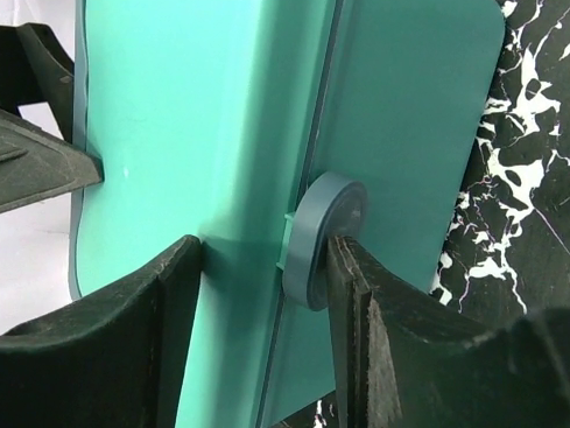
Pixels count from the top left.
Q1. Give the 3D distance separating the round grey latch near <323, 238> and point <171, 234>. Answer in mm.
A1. 58 millimeters

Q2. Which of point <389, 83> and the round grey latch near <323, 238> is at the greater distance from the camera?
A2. Point <389, 83>

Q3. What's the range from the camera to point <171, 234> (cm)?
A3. 16.7 centimeters

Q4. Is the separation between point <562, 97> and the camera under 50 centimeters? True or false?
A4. True

